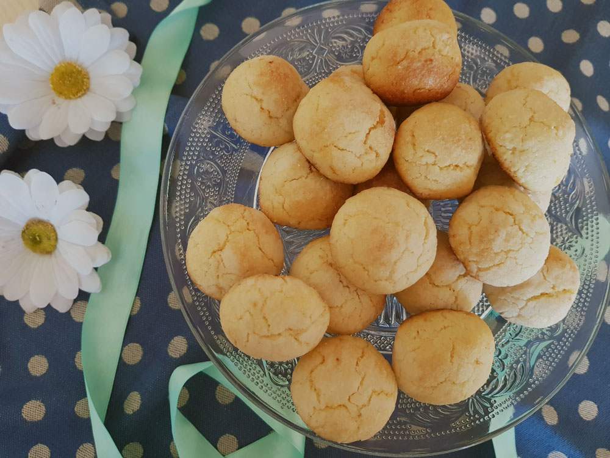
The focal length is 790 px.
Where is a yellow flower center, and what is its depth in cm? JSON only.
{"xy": [69, 80], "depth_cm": 46.9}
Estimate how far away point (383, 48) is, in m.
0.386
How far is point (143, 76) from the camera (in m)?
0.491
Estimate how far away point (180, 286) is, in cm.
42.0
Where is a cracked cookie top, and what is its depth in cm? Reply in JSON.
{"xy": [274, 317], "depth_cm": 36.7}
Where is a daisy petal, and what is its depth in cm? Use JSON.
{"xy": [94, 44], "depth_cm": 46.2}
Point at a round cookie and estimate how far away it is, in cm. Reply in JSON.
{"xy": [344, 129], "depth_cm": 37.8}
